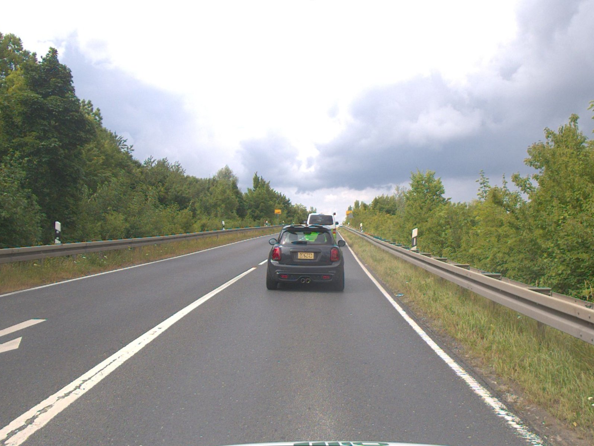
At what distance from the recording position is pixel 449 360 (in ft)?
22.1

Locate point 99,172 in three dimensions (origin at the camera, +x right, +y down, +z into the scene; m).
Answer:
(-12.78, -3.11, 39.05)

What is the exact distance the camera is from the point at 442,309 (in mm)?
9719

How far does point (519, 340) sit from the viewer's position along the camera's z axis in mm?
7180

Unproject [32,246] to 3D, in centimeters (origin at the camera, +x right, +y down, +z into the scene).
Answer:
(-760, 65, 1738)

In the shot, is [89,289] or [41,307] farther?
[89,289]

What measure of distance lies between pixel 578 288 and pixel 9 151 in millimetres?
18072

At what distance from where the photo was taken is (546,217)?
35.5ft

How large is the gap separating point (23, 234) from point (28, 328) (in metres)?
9.94

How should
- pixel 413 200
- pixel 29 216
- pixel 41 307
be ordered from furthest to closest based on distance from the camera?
pixel 413 200
pixel 29 216
pixel 41 307

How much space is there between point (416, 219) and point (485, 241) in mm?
13513

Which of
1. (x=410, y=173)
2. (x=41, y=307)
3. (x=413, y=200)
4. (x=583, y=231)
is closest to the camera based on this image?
(x=583, y=231)

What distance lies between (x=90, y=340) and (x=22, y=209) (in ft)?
32.8

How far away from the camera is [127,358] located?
6.64 meters

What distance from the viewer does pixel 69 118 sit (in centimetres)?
2057

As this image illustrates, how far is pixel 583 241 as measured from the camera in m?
8.72

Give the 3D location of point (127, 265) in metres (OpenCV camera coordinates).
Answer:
(-5.43, 1.29, 19.37)

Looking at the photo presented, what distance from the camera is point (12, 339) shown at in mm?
7567

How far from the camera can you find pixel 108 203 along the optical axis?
1044 inches

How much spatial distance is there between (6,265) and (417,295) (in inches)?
389

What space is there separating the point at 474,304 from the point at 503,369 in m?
3.45

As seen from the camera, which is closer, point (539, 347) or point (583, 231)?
point (539, 347)
